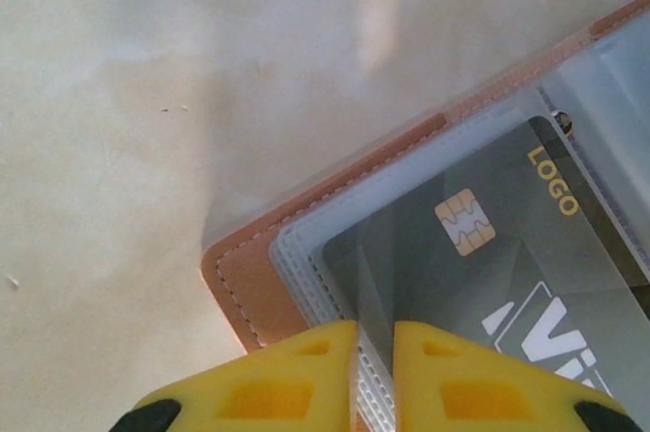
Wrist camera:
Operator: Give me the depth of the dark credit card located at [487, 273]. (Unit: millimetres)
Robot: 101 mm.
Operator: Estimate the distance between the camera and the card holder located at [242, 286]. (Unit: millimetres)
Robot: 97 mm.
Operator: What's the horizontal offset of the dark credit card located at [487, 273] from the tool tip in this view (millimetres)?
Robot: Right: 21 mm.
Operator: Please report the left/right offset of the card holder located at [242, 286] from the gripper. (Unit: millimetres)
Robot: Left: 25 mm.
